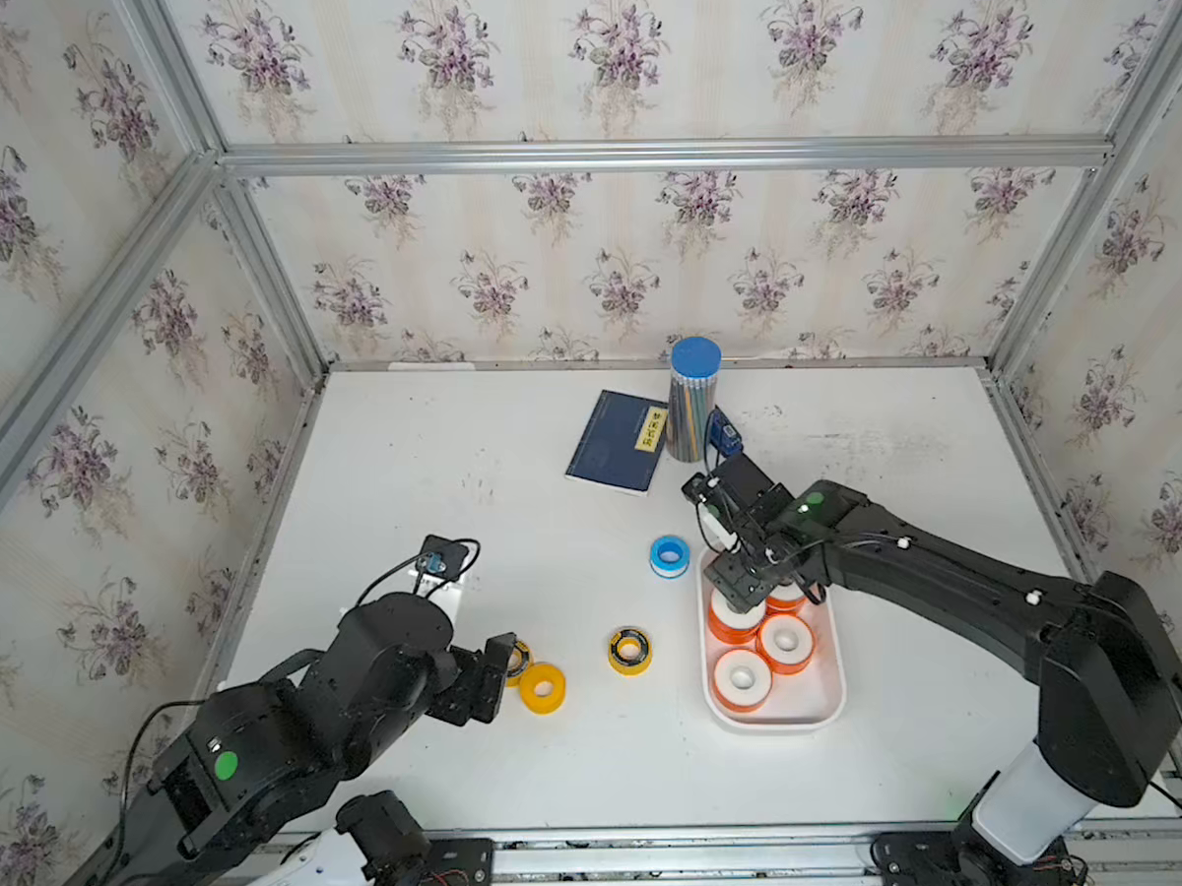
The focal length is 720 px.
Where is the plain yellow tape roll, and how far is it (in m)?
(542, 687), 0.883 m
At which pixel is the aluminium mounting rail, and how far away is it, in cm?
(1137, 874), 78.4 cm
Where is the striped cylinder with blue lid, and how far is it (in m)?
(695, 360), 0.973 m
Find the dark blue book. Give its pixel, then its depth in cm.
(620, 448), 110.7 cm
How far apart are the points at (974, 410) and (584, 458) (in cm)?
65.2
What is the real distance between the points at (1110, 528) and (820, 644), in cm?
48.8
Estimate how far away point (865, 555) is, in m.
0.566
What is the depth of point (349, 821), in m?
0.649
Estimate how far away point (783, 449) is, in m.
1.126
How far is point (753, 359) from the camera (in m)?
1.277
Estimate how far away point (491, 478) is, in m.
1.089
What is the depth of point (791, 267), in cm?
114.6
